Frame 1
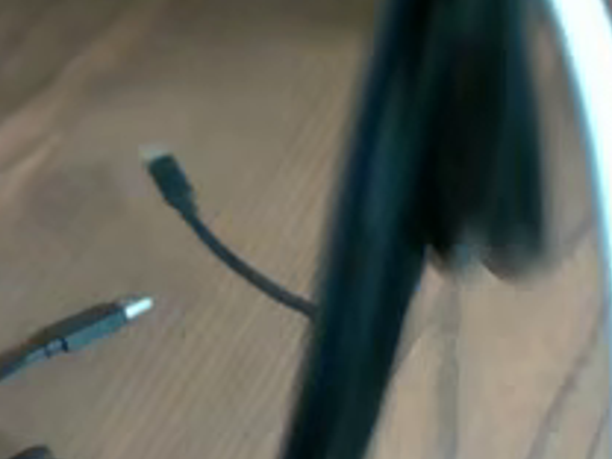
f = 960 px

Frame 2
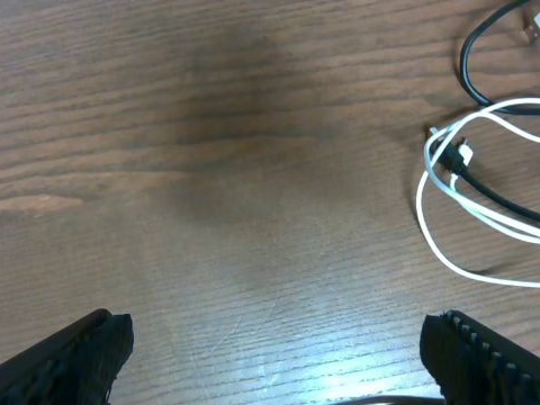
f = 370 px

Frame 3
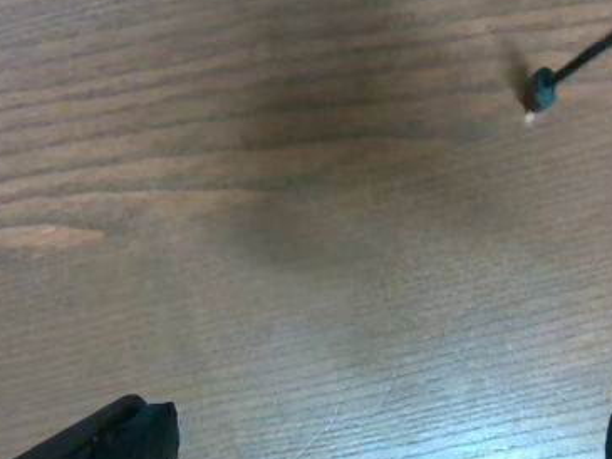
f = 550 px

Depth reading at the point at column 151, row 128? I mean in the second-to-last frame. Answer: Approx. 249mm.
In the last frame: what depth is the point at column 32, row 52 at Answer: Approx. 276mm.
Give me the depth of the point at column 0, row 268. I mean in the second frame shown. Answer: Approx. 243mm.
